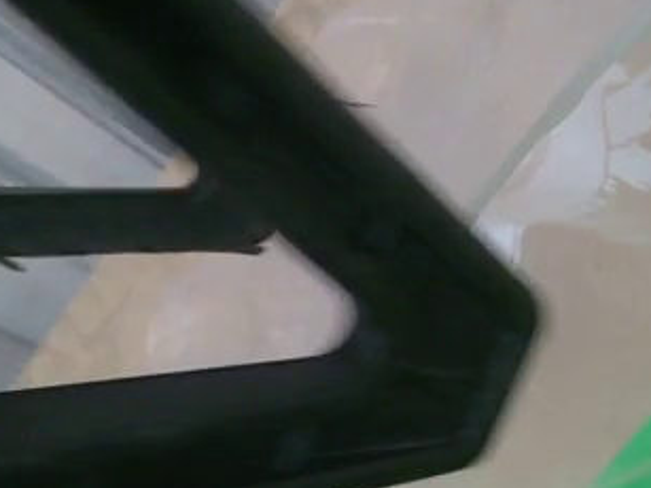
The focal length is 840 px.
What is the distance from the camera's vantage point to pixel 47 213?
128 millimetres

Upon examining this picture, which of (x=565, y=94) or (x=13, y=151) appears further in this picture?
(x=13, y=151)

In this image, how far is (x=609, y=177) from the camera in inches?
12.54

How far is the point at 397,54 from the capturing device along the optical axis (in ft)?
1.465

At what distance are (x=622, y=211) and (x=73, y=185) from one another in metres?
0.416

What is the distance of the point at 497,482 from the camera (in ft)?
0.943

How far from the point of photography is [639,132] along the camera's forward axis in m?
0.319

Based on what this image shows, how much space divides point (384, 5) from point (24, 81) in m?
0.252

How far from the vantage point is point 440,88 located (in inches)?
16.11

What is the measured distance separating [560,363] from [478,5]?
20.6 cm

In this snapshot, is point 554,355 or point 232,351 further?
point 232,351

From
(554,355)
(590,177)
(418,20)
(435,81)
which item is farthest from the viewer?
(418,20)

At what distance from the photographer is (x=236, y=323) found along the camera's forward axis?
1.400ft

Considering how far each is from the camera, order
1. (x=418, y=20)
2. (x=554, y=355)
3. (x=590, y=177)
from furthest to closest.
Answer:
(x=418, y=20), (x=590, y=177), (x=554, y=355)

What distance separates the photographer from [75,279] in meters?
0.627

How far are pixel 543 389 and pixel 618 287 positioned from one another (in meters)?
0.044

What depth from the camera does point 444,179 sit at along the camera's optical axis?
1.239ft

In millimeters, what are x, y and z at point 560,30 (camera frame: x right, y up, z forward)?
(105, 94, 374)

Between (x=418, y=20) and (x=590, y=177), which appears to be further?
(x=418, y=20)

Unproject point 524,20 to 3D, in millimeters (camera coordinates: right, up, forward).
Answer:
(93, 104, 393)

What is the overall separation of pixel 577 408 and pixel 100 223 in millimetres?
201

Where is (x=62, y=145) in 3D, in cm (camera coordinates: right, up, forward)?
(-18.6, 6.9, 59.1)
